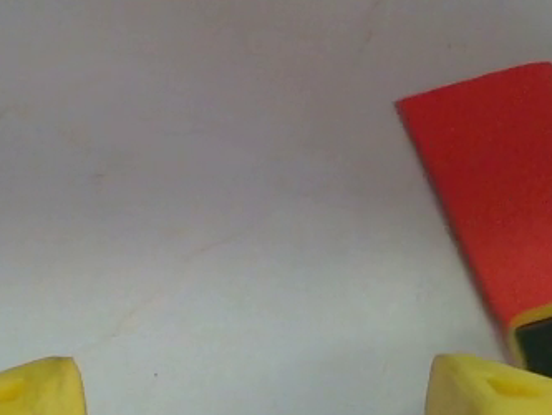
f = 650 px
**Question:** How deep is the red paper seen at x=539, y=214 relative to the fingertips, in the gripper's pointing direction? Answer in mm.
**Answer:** 187

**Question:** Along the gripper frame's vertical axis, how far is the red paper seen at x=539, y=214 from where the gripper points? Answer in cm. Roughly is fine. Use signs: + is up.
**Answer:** -9

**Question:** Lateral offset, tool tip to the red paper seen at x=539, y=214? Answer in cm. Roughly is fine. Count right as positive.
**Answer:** +13

